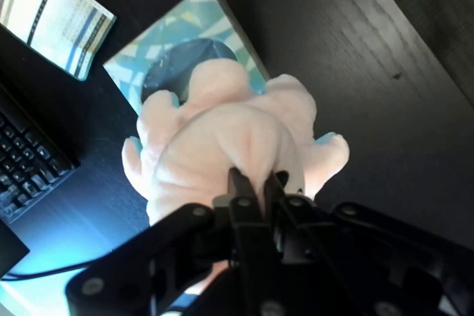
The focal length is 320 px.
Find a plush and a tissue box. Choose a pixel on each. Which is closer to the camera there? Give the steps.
Plush: at (240, 128), depth ≈ 16.3 cm
Tissue box: at (195, 35), depth ≈ 26.3 cm
Compare the depths: 16.3 < 26.3
Closer to the camera: plush
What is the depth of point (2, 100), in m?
0.431
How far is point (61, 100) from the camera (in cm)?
44.7
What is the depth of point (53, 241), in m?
0.547
